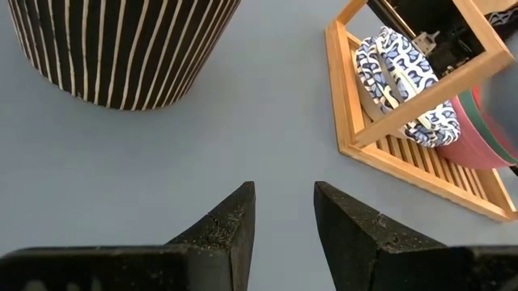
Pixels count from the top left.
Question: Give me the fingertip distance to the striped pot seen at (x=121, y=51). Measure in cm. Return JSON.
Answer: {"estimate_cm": 12.1}

